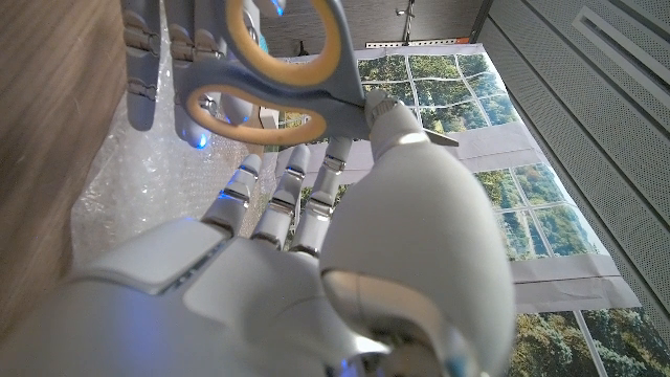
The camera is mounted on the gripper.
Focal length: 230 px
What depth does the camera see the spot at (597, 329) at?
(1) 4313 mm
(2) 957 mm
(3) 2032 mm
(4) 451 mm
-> 4
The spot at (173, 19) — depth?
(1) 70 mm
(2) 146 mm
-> 2
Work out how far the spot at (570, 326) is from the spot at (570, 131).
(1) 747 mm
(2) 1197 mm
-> 2
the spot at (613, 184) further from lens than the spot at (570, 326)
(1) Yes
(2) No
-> 1
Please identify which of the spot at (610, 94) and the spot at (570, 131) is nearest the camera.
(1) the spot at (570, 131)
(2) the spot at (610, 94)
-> 2
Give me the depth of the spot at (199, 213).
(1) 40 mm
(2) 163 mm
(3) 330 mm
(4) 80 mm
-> 3
